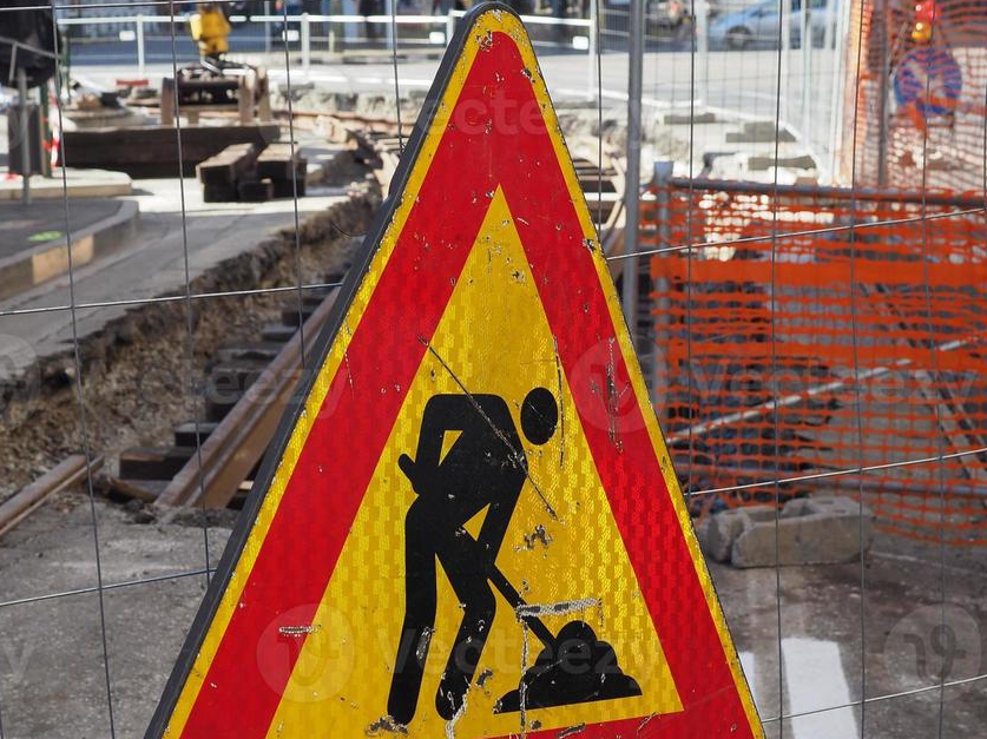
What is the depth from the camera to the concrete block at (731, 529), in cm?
630.1
